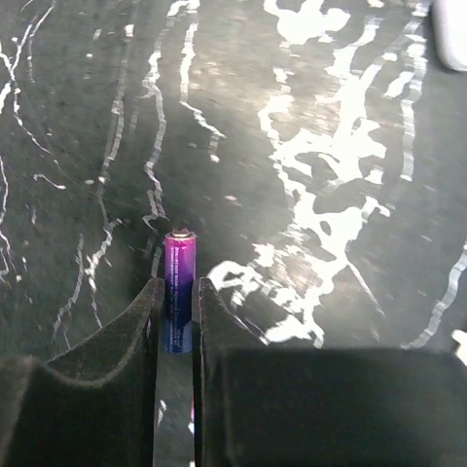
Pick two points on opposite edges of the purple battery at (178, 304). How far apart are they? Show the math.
Actual size ≈ 4.4 cm
Edge pixels: (178, 352), (180, 230)
Size in the image = sqrt((180 - 178)^2 + (352 - 230)^2) = 122 px
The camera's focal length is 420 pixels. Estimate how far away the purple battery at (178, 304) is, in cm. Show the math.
Distance from the camera = focal length * actual size / size in the image = 420 * 4.4 / 122 = 15.1 cm
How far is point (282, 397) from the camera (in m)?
0.032
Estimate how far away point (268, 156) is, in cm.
17.4
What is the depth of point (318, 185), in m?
0.177
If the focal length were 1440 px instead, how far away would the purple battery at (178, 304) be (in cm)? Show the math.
Distance from the camera = focal length * actual size / size in the image = 1440 * 4.4 / 122 = 51.9 cm
